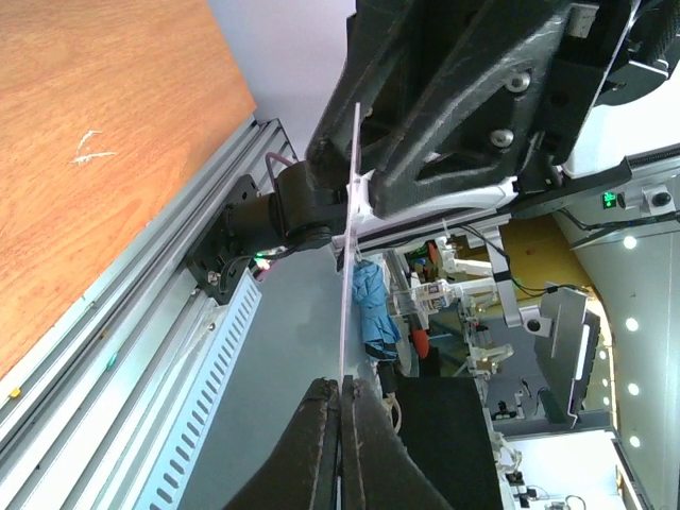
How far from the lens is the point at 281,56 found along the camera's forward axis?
2.159ft

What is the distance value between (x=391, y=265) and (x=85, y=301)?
0.996m

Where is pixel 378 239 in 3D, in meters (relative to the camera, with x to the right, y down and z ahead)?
(0.085, -0.025, 0.842)

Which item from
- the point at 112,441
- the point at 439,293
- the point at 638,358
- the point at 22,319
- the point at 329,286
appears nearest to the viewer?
the point at 22,319

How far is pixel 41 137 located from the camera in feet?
0.961

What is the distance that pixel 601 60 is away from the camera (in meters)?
0.139

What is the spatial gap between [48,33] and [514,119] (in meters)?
0.357

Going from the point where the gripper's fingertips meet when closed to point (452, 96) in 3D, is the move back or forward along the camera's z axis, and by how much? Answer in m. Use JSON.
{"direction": "forward", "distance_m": 0.020}

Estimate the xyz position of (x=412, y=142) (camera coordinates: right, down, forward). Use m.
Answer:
(0.021, -0.030, 0.114)

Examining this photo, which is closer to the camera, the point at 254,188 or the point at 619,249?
the point at 254,188

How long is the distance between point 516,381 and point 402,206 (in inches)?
150.19

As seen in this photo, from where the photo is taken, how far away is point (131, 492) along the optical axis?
0.288m

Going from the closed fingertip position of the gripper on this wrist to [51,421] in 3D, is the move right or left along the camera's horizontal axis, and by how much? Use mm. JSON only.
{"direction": "left", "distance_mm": 177}

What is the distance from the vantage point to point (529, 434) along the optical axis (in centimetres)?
340.0

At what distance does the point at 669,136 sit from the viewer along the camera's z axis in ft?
2.155

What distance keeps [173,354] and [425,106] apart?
0.322 metres

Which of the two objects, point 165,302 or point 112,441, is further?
point 165,302

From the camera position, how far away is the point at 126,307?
1.093 feet

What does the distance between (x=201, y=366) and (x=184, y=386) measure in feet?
0.095

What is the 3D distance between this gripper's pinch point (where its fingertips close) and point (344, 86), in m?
0.092

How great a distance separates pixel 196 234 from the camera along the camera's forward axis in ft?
1.415

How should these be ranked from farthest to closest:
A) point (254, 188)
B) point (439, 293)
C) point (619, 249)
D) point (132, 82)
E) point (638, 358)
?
point (619, 249) → point (638, 358) → point (439, 293) → point (254, 188) → point (132, 82)

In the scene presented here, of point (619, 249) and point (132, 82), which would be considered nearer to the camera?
point (132, 82)

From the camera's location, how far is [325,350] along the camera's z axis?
67.9 centimetres

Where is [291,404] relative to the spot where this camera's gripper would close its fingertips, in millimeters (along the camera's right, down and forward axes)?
(-58, 160, 433)

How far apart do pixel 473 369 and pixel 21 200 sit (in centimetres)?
361.6

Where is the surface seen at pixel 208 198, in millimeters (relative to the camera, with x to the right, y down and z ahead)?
(-147, -62, 478)
